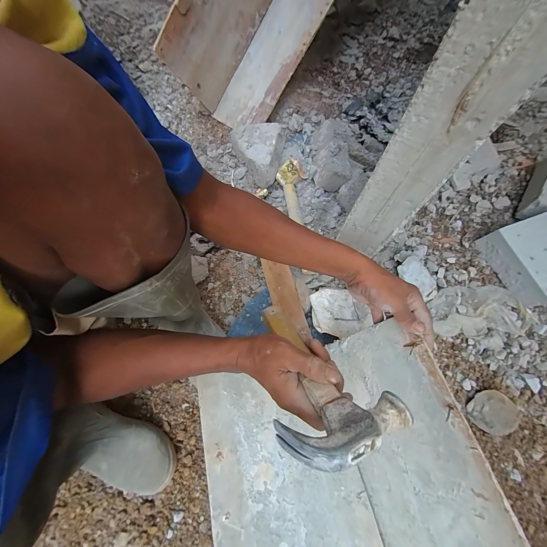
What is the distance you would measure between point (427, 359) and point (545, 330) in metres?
0.511

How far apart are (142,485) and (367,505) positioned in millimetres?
382

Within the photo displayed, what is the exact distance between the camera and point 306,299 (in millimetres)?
519

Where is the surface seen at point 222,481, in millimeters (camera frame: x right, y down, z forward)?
(-75, 307, 349)

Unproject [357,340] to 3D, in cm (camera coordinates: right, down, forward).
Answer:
(15.2, 12.3, 43.0)

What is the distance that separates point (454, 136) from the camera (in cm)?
24.4

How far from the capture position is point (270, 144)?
66.7 centimetres

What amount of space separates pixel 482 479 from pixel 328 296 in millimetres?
373

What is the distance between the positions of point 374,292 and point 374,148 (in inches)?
26.48

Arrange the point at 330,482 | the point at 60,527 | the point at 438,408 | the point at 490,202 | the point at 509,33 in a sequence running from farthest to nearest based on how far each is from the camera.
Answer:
the point at 490,202, the point at 60,527, the point at 330,482, the point at 438,408, the point at 509,33

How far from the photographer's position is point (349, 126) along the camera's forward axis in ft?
2.689

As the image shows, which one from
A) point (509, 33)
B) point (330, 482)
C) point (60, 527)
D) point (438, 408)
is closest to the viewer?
point (509, 33)

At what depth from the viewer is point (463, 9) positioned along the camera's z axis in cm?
17.4

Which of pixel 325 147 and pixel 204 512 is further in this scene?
pixel 325 147

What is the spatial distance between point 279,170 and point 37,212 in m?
0.649

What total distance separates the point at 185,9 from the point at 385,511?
1.115m

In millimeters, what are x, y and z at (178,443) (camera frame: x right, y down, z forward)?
(-188, 337, 469)

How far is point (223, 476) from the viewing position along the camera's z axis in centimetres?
35.3

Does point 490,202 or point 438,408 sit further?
point 490,202

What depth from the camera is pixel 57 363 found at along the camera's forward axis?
26.4 centimetres

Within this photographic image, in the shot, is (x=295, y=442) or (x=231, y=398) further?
(x=231, y=398)

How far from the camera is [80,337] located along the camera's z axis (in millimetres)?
301

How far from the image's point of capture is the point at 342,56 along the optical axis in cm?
89.8
